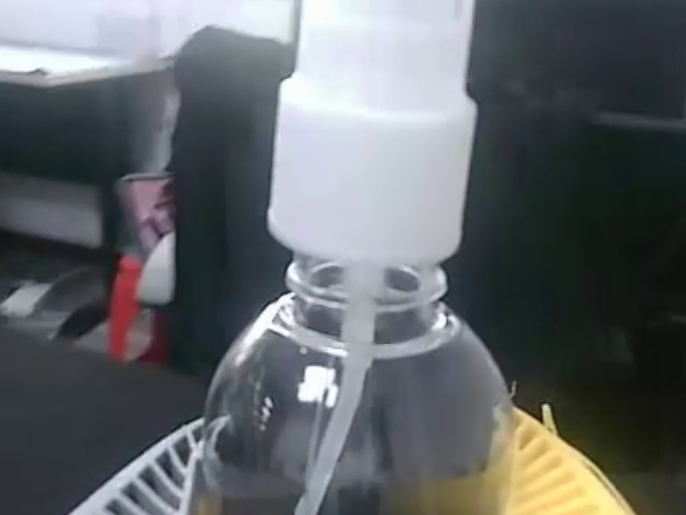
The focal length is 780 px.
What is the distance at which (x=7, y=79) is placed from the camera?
81.21 inches

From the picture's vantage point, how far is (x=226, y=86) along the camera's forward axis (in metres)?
0.637

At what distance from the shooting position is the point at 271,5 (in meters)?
2.137

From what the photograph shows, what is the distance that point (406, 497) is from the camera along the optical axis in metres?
0.091

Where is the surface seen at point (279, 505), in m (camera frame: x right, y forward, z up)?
(-0.008, 0.093, -0.030)

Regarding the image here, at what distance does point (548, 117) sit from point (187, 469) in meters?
0.505

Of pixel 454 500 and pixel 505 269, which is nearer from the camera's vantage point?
pixel 454 500

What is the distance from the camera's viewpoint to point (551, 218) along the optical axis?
594 mm

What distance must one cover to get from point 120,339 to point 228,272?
845 mm

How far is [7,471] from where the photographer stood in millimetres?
400

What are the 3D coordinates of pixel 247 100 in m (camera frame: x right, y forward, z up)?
(-0.077, 0.634, 0.127)

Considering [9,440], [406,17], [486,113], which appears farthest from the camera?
[486,113]

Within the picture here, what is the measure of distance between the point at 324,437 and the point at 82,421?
1.290ft

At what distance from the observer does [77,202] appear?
7.435ft

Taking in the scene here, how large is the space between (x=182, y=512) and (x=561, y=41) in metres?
0.643

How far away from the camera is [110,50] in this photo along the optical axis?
2358 mm

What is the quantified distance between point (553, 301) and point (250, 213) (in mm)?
269

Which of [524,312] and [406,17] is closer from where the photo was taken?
[406,17]

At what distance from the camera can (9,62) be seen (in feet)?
6.928

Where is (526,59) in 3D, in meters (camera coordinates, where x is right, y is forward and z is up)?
(0.155, 0.666, 0.167)

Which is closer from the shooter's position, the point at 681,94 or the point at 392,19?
the point at 392,19

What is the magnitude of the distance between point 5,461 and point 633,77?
1.885ft

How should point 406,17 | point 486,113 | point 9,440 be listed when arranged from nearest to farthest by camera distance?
point 406,17 → point 9,440 → point 486,113
